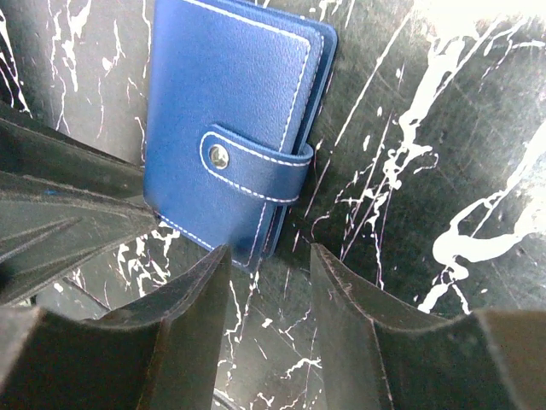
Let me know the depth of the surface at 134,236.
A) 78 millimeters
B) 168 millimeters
B)

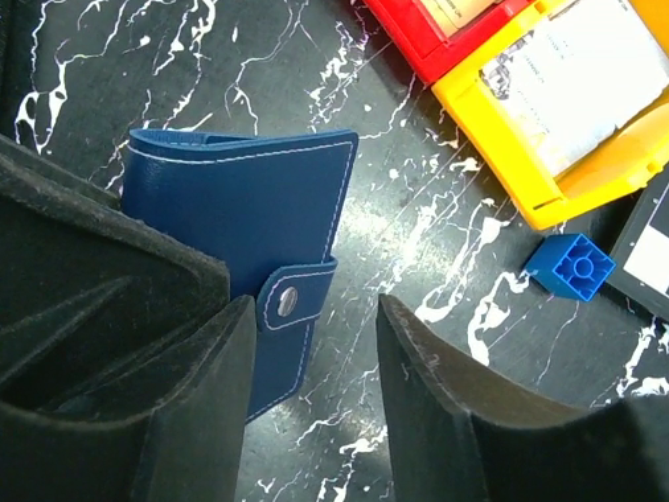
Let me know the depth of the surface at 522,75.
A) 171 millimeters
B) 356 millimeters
B)

